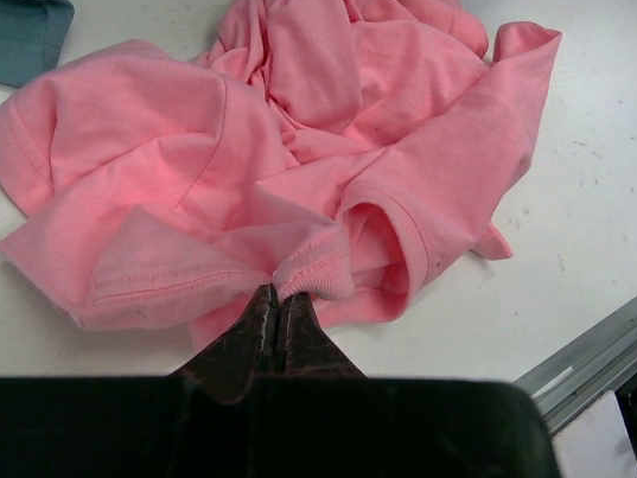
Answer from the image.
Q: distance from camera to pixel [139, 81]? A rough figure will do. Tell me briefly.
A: From where the picture was taken, pixel [139, 81] is about 21 centimetres away.
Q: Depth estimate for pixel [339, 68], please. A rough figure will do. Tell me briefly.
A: Pixel [339, 68] sits 25 centimetres from the camera.
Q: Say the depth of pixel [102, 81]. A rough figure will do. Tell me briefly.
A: The range from the camera to pixel [102, 81] is 20 centimetres.
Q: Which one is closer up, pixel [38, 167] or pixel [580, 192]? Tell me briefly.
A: Comparing pixel [38, 167] and pixel [580, 192], the smaller distance from the camera belongs to pixel [38, 167].
